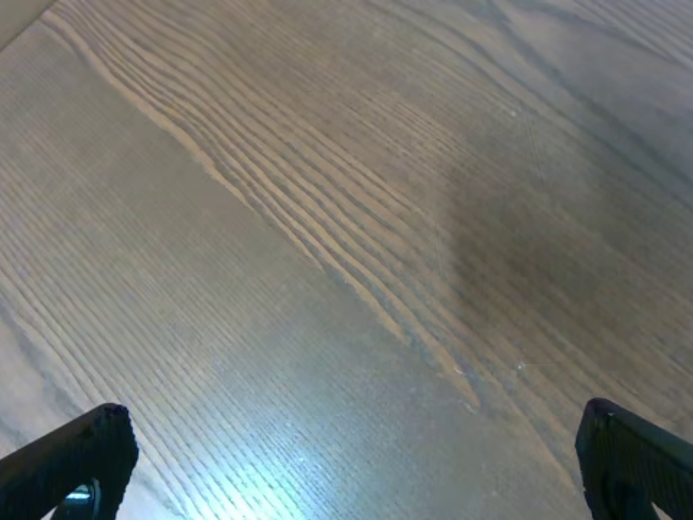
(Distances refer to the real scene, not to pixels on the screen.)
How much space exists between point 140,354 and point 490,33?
361 millimetres

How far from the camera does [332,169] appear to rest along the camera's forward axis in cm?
35.5

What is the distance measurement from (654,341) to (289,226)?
25.5 centimetres

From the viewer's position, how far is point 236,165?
0.367 meters

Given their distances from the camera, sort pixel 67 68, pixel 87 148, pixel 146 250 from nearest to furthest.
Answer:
pixel 146 250 → pixel 87 148 → pixel 67 68

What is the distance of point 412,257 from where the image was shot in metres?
0.330

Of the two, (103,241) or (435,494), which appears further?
(103,241)

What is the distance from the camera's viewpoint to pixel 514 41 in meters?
0.363

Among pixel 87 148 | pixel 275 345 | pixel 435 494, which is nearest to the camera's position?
pixel 435 494

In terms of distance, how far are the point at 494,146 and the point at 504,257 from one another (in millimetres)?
84

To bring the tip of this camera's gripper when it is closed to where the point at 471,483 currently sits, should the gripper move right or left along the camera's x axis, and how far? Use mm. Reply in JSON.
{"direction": "right", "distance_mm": 79}

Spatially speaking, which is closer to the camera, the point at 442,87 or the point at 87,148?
the point at 442,87

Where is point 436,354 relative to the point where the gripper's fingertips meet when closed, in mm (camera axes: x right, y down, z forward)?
(61, 29, 215)

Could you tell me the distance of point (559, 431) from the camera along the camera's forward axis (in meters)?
0.289

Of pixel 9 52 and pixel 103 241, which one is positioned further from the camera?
pixel 9 52

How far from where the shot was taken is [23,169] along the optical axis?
0.393m

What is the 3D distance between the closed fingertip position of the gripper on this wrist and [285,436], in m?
0.233

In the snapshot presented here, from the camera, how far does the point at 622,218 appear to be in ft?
1.042

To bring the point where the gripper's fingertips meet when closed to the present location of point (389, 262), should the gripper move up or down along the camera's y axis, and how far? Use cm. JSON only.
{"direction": "up", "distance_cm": 3.2}

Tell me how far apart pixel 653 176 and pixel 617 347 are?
0.401 ft

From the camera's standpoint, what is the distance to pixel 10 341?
0.353 m

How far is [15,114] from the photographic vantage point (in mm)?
409

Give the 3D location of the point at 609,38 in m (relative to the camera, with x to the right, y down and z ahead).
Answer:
(0.200, -0.168, 0.353)

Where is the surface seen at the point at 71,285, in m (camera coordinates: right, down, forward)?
(-0.212, 0.020, 0.359)

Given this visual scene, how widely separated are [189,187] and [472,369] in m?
0.250

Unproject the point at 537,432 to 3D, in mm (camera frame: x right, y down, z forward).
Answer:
(119, 107, 291)

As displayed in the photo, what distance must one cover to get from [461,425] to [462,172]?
0.174 m
